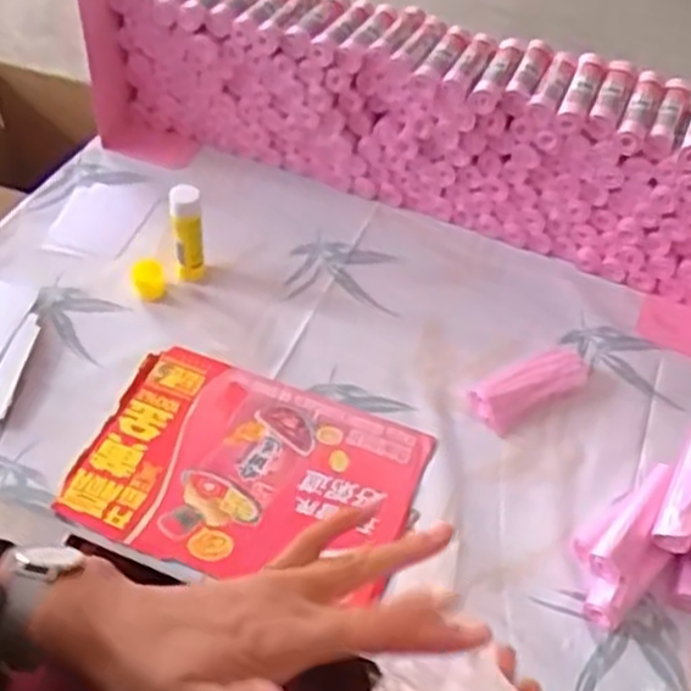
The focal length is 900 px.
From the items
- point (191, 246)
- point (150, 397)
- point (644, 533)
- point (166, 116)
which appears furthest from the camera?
point (166, 116)

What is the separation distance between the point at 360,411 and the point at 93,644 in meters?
0.440

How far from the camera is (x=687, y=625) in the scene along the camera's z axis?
71.6cm

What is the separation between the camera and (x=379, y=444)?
0.807 meters

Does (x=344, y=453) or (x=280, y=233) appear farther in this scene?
(x=280, y=233)

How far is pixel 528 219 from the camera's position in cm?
97.7

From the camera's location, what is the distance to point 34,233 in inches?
39.14

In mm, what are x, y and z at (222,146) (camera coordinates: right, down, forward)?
(-150, -242, 1102)

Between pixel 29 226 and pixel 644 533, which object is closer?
pixel 644 533

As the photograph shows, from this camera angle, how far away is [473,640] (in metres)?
0.423

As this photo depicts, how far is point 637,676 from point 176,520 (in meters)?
0.384

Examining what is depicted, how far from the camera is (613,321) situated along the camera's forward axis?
937mm

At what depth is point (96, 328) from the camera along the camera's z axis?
891 mm

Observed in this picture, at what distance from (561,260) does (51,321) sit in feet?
1.781

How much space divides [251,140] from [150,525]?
0.516 m

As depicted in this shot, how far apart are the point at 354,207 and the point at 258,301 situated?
18.8cm

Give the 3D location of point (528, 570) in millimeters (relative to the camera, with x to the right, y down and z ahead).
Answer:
(152, 187, 743)

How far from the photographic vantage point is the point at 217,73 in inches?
40.36

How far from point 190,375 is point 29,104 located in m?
0.862

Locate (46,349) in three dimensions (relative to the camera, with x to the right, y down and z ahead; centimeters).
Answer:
(-28.5, 0.3, 87.2)

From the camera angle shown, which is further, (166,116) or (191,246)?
(166,116)

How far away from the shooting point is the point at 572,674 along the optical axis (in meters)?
0.691

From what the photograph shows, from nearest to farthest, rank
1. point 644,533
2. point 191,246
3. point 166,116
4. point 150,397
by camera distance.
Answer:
point 644,533, point 150,397, point 191,246, point 166,116
